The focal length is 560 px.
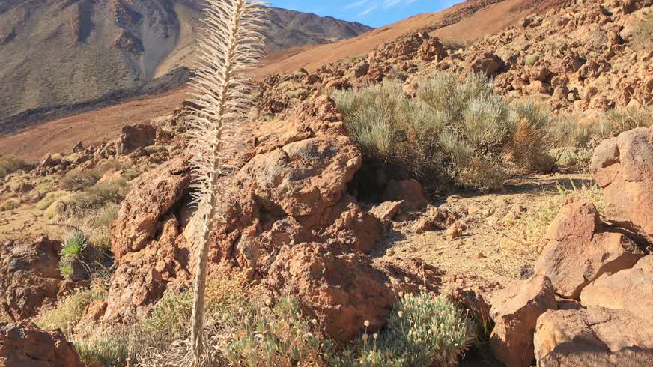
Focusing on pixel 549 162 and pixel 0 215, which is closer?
pixel 549 162

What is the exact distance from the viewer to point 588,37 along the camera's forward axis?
17.8m

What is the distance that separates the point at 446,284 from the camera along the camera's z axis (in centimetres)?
385

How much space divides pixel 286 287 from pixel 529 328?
1.37 m

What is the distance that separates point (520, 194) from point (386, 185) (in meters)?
1.46

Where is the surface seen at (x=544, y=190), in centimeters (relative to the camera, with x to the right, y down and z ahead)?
(235, 8, 619)

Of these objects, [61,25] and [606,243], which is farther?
[61,25]

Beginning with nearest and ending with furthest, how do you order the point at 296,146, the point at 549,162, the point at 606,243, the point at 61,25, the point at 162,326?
the point at 606,243 → the point at 162,326 → the point at 296,146 → the point at 549,162 → the point at 61,25

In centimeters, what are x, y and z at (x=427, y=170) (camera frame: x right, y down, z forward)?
(120, -15, 676)

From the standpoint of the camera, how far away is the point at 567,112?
12.2m

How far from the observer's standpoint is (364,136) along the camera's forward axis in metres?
6.85

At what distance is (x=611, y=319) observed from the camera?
2.77 meters

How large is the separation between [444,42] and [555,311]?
24391 millimetres

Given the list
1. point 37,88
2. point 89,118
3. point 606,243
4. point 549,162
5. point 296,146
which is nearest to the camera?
point 606,243

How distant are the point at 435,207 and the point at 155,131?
49.8 feet

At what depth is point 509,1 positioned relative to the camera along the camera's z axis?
3673cm

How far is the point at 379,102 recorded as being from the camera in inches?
312

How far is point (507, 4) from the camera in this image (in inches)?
1403

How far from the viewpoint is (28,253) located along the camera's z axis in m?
6.65

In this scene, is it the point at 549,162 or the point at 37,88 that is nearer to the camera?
the point at 549,162

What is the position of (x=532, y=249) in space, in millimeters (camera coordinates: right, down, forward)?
(1568, 509, 4372)

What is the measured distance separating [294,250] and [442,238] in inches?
88.3

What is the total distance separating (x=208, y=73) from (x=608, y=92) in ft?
39.2
